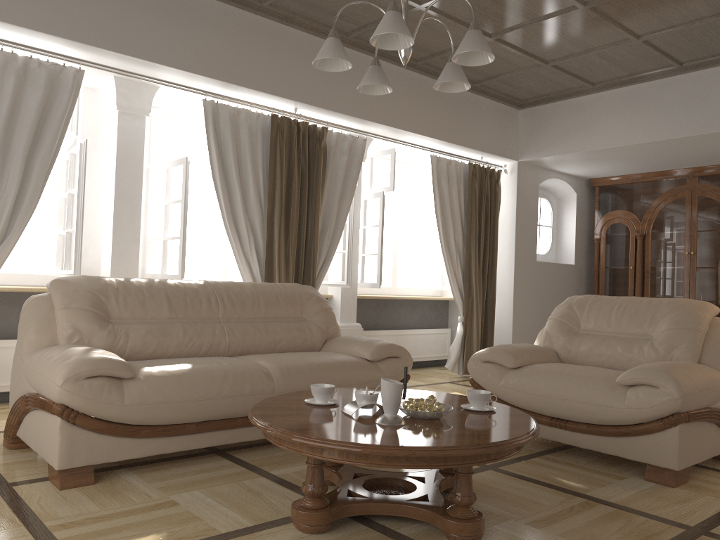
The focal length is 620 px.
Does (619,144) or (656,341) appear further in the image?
(619,144)

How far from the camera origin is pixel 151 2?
13.3 feet

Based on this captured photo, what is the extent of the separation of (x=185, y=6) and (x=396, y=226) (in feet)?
11.2

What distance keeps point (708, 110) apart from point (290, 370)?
169 inches

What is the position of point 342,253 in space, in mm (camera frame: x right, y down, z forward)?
(-167, -154, 5820)

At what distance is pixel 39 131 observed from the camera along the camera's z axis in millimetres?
3826

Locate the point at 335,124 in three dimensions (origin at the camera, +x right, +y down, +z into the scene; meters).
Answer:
(-0.21, -1.21, 5.19)

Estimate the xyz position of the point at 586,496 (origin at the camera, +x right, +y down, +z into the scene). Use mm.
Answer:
(1011, 1011, 2790)

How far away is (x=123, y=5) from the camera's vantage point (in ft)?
12.9

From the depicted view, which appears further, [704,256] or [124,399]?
[704,256]

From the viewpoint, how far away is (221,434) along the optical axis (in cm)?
310

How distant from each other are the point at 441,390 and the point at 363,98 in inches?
103

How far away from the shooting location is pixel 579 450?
11.8 feet

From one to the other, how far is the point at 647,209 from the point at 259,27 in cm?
483

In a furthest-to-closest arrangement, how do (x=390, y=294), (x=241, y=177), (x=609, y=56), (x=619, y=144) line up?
1. (x=390, y=294)
2. (x=619, y=144)
3. (x=609, y=56)
4. (x=241, y=177)

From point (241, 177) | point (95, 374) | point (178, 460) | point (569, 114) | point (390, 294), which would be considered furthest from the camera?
point (390, 294)

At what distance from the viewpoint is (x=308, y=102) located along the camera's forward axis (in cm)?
488

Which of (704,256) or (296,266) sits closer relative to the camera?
(296,266)

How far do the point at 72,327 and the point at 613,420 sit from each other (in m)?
2.77

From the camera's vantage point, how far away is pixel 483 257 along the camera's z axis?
6560 millimetres

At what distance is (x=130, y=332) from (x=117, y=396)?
64 cm

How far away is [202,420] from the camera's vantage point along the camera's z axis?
9.87 ft

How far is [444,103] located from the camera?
19.5ft
